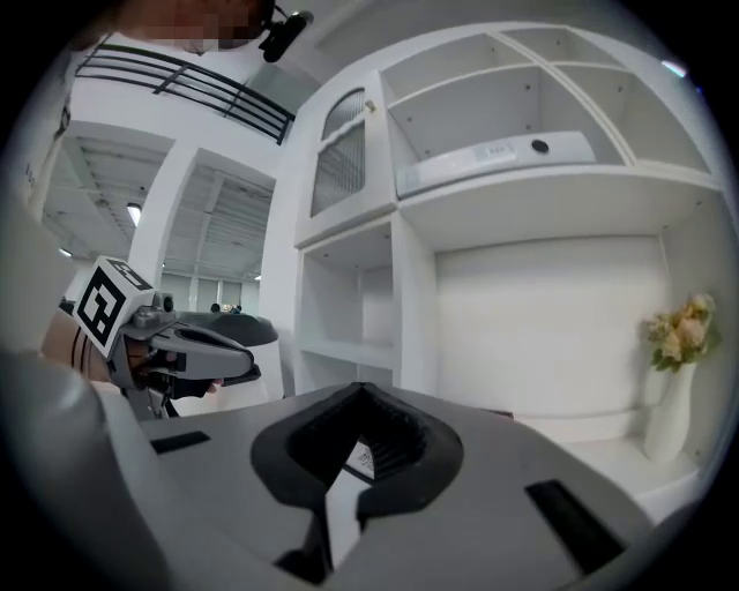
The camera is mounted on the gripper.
Question: How far from the camera would you say the spot at (407, 270) is?
A) 50.9cm B) 28.3cm
Answer: B

Question: Between the spot at (253, 208) and the spot at (206, 275), which is at greater depth?
A) the spot at (253, 208) B) the spot at (206, 275)
Answer: B

Question: What depth would a depth sensor at the camera report for the spot at (337, 323)?
A) 51.9cm B) 25.1cm C) 107.3cm D) 221.5cm
Answer: A

